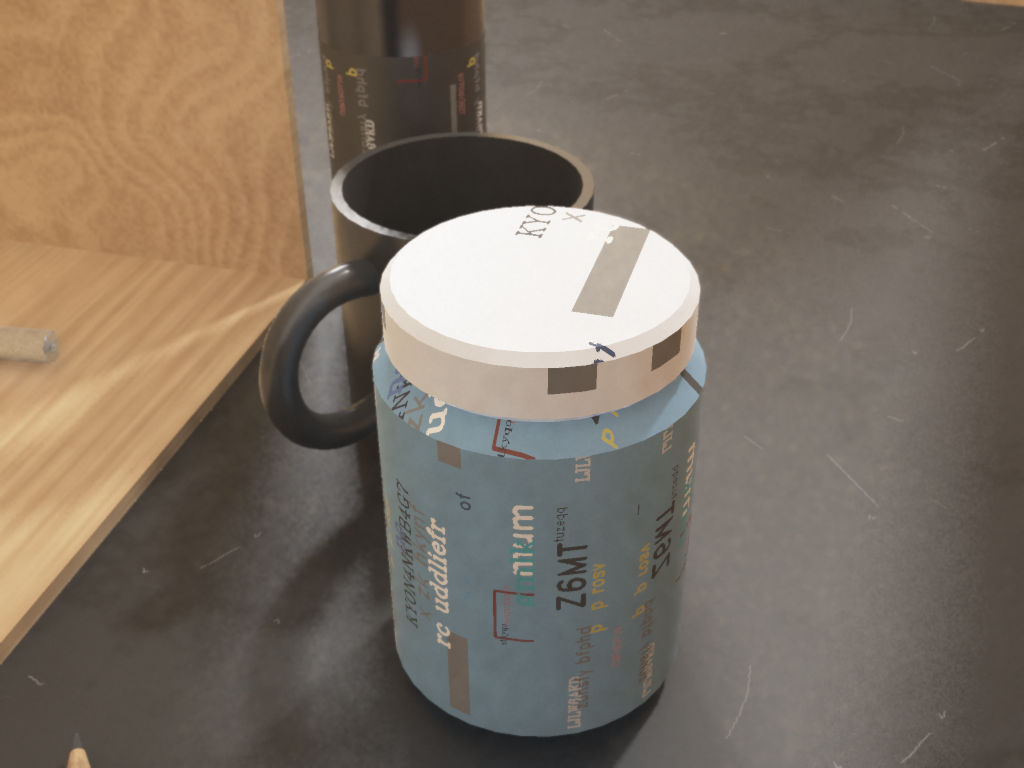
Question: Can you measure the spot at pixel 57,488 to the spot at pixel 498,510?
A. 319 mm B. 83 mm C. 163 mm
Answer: C.

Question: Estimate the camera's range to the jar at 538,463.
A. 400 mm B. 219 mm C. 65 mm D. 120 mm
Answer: B.

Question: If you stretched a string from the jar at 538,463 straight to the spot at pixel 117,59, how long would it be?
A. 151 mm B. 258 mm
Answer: B.

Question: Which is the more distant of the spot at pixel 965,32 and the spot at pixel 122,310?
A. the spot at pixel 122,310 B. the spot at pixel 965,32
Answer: B.

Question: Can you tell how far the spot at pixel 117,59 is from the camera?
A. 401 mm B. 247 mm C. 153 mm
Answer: A.

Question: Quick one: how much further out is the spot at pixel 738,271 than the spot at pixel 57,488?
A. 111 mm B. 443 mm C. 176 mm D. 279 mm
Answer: A.

